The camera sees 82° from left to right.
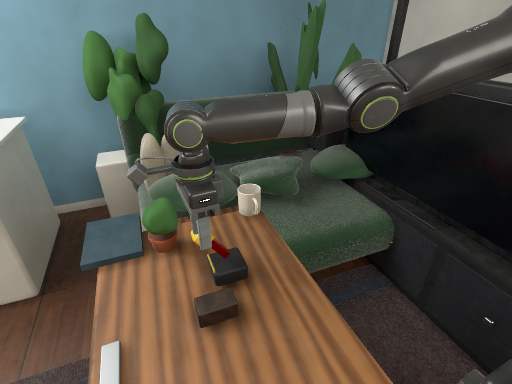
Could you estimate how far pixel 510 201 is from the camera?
1211 millimetres

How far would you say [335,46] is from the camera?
111.61 inches

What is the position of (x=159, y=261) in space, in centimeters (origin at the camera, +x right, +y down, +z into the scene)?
(-30.5, 22.0, 93.5)

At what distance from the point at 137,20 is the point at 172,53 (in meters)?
0.47

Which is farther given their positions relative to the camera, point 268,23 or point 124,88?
point 268,23

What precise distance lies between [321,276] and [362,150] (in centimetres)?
87.6

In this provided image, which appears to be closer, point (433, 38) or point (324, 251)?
point (324, 251)

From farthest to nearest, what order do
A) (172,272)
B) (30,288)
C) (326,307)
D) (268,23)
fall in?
1. (268,23)
2. (30,288)
3. (172,272)
4. (326,307)

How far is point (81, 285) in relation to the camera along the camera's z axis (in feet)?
6.14

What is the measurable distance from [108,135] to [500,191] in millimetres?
2588

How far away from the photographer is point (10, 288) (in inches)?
66.79

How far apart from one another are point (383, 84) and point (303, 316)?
22.84 inches

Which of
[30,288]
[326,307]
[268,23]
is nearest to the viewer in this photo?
[326,307]

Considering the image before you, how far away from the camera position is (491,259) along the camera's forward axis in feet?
4.29

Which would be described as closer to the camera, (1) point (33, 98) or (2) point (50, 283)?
(2) point (50, 283)

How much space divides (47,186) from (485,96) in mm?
2969

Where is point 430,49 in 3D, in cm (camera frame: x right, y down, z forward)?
(26.1, -21.4, 44.4)

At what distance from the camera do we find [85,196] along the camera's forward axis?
2602mm

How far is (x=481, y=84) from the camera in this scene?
1253 millimetres

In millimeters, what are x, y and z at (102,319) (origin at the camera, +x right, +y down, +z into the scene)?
(-390, 324, 752)

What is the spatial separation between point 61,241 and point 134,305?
1867 millimetres

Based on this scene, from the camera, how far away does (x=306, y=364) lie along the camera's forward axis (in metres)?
0.65

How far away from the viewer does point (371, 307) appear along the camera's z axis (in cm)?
169.2
